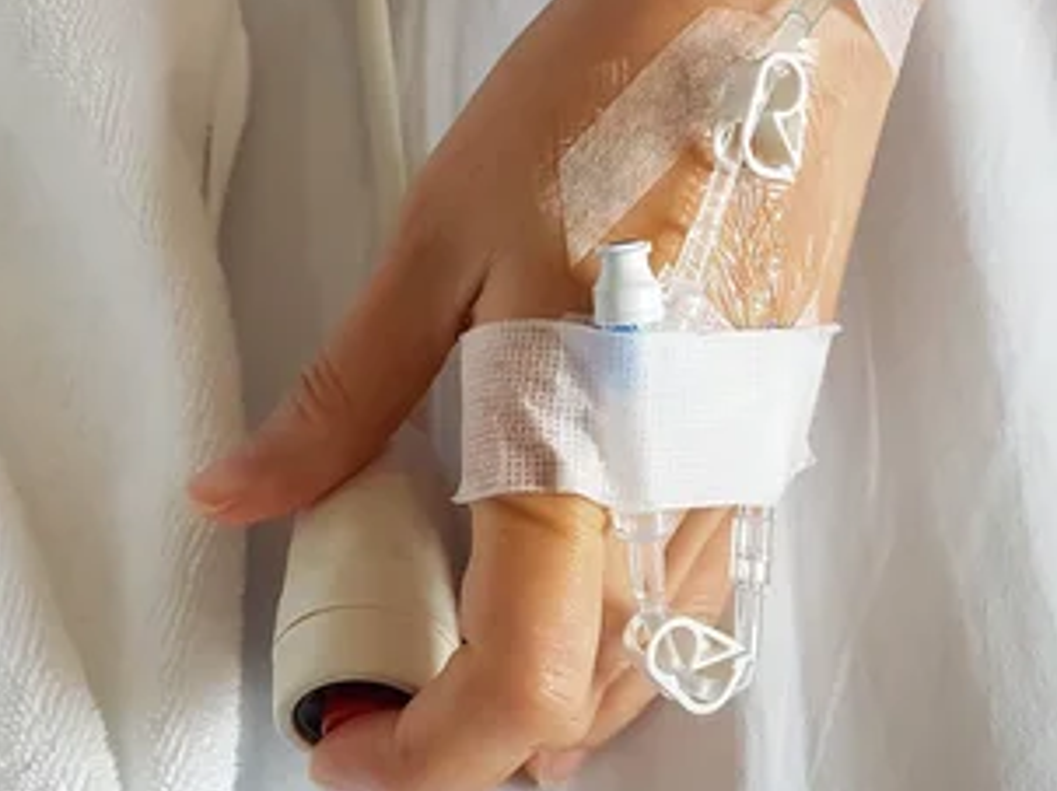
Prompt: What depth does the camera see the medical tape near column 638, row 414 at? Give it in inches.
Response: 23.4 in, roughly.

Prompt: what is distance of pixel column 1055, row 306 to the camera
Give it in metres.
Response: Pixel column 1055, row 306 sits about 0.657 m away.

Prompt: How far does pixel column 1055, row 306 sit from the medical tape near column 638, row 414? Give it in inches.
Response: The distance is about 4.5 in.

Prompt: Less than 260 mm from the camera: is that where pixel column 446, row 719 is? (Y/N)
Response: N

